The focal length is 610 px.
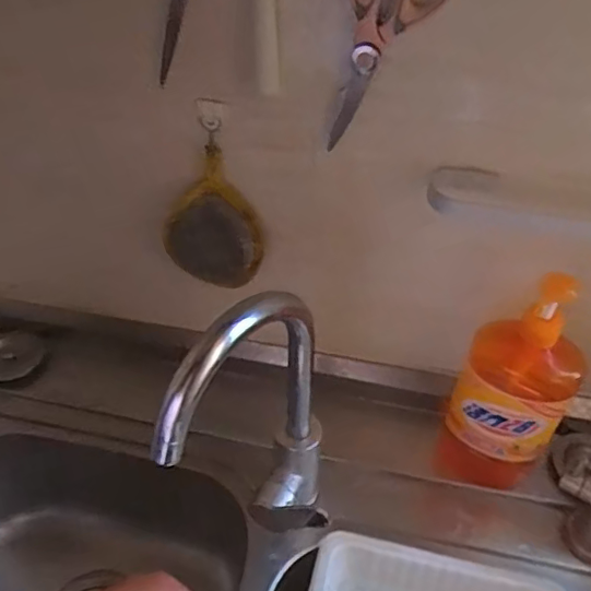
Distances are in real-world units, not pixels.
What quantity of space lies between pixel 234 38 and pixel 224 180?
13.3 cm

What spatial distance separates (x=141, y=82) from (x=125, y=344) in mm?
332

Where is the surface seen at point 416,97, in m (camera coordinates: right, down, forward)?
(0.104, -0.170, 0.523)

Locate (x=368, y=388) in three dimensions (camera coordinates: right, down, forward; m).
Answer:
(0.090, 0.114, 0.747)

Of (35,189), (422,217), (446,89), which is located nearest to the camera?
(446,89)

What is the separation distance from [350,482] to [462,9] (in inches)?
19.17

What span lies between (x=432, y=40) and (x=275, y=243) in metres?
0.256

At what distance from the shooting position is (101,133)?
67.2 cm

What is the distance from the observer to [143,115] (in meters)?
0.629

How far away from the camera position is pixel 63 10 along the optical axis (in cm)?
52.9

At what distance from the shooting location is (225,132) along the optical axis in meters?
0.574

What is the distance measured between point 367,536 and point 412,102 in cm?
43.5

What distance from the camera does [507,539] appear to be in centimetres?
64.6

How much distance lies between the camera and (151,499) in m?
0.744

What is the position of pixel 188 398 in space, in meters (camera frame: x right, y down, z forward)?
(-0.072, 0.069, 0.411)

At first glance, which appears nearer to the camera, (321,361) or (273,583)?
(273,583)

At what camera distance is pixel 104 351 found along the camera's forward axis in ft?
2.565

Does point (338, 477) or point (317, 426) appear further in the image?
point (338, 477)

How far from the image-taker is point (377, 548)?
24.99 inches

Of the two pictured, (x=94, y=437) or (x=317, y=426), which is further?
(x=94, y=437)

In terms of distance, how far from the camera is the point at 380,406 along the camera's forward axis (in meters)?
0.742

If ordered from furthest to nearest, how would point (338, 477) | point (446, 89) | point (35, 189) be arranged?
1. point (35, 189)
2. point (338, 477)
3. point (446, 89)

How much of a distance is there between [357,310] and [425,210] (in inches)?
5.58
